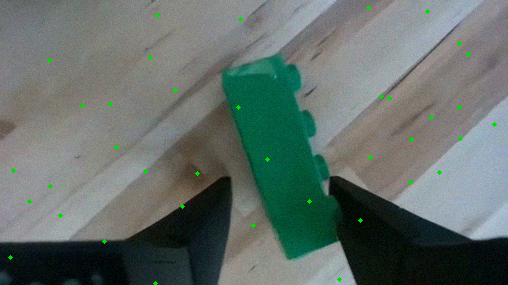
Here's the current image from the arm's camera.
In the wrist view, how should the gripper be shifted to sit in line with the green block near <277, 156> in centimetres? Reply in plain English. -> Jog 0.4 centimetres to the left and 2.2 centimetres up.
